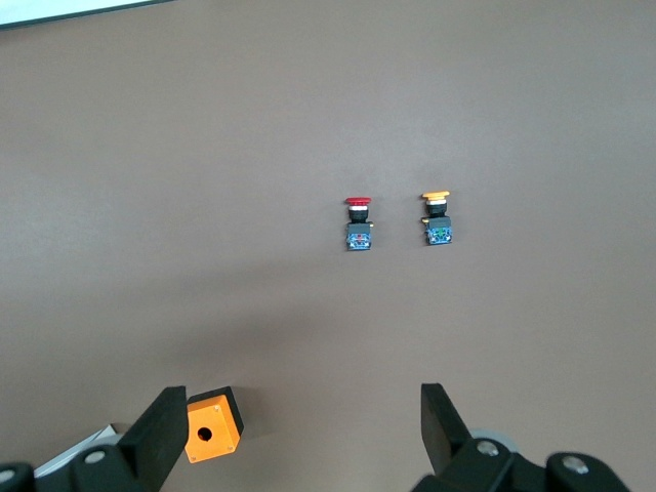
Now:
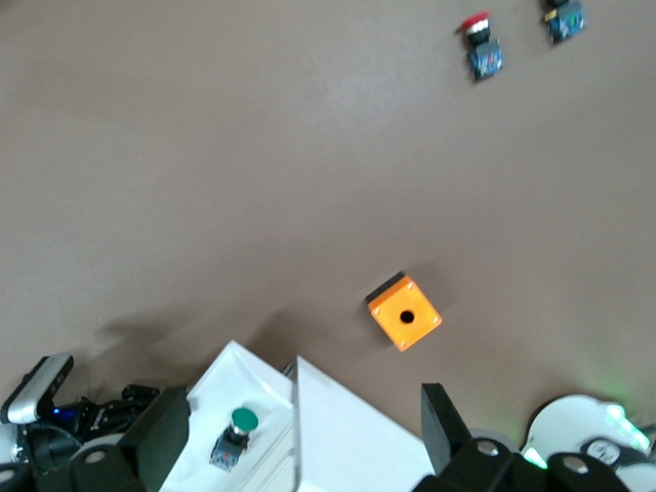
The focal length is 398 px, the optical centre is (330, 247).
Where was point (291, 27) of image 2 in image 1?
[205, 148]
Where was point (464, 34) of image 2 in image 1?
[348, 207]
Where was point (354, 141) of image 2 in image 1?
[225, 260]
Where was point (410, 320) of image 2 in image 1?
[207, 438]
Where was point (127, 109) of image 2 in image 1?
[45, 162]
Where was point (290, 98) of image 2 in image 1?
[183, 204]
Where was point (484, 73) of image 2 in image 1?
[352, 246]
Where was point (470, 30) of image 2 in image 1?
[351, 207]
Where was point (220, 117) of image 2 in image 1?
[120, 197]
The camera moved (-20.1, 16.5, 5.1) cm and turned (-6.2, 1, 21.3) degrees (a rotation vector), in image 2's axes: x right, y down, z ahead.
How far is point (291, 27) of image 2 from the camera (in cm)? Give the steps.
Same point in image 1: (205, 148)
Lens distortion: small
Corrected for the turn = (205, 148) rotated by (6.2, -1, -21.3) degrees = (158, 157)
Disparity in x = 158 - 291 = -133 px
Pixels from centre = 158 - 330 = -172 px
Depth = (focal length * move right - pixels from centre * move ahead) / disparity = (398 * (-20.1) - (-172) * 5.1) / (-133) = (-7999.8 - (-877.2)) / (-133) = -7122.6 / (-133) = 53.6 cm
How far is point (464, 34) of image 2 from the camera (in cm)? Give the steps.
Same point in image 1: (348, 207)
Lens distortion: small
Corrected for the turn = (348, 207) rotated by (6.2, -1, -21.3) degrees = (317, 161)
Disparity in x = 317 - 464 = -147 px
Pixels from centre = 317 - 330 = -13 px
Depth = (focal length * move right - pixels from centre * move ahead) / disparity = (398 * (-20.1) - (-13) * 5.1) / (-147) = (-7999.8 - (-66.3)) / (-147) = -7933.5 / (-147) = 54.0 cm
